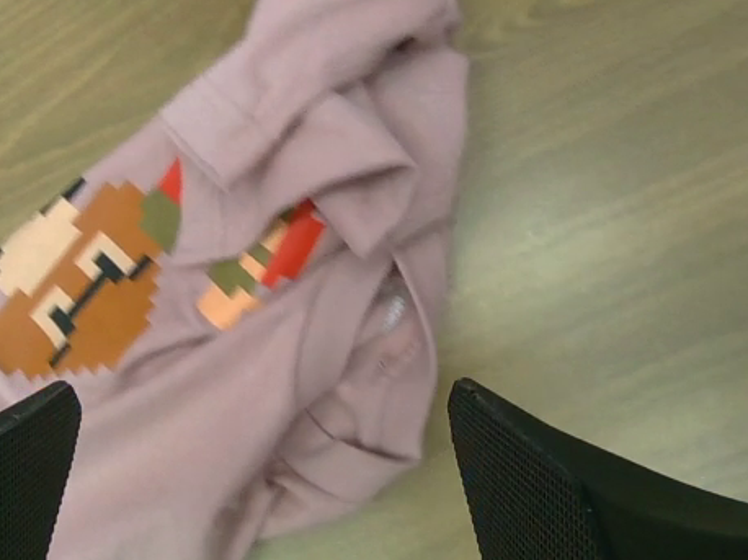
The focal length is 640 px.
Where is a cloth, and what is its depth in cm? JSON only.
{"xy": [232, 288], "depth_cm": 27.3}
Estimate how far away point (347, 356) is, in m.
0.278
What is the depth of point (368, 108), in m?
0.233
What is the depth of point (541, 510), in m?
0.096
